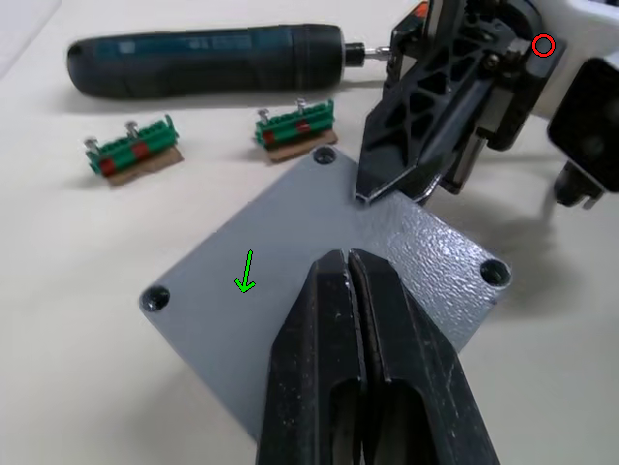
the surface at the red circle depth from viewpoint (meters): 0.127
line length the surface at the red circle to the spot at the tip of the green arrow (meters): 0.127
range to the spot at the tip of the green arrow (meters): 0.100
